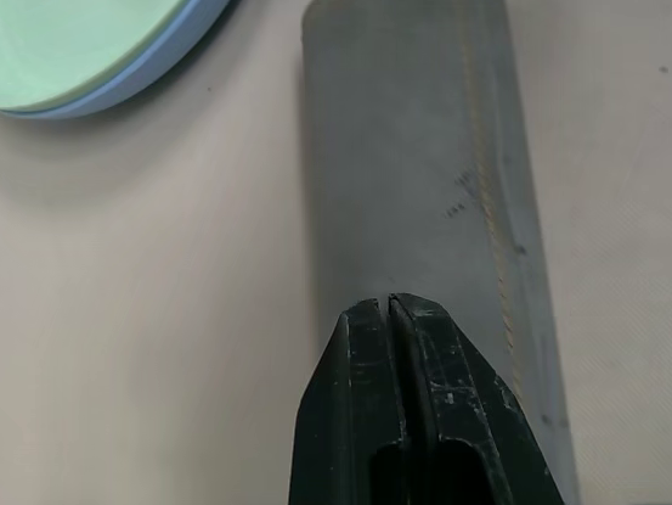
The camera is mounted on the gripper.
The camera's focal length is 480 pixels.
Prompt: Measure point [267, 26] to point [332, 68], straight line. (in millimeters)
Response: 54 millimeters

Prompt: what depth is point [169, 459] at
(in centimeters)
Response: 15.5 centimeters

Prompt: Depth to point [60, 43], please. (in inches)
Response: 8.3 inches

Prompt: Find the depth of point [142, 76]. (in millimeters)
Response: 175 millimeters

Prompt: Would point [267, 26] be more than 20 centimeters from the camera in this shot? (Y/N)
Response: N

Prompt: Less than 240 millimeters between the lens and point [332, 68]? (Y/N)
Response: Y

